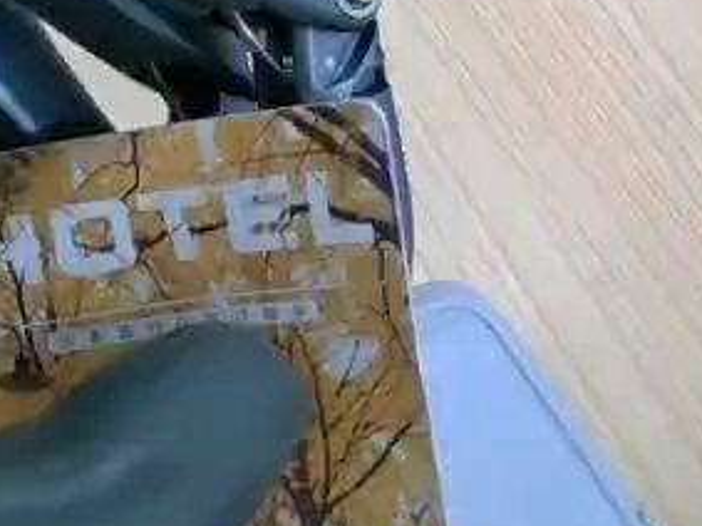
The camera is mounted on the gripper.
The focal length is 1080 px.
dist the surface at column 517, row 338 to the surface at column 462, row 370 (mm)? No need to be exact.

15 mm

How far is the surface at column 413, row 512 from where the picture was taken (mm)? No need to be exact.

117 mm

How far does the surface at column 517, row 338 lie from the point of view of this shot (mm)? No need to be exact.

219 mm

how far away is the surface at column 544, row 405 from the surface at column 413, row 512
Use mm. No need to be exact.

101 mm

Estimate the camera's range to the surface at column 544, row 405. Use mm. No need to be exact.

213 mm

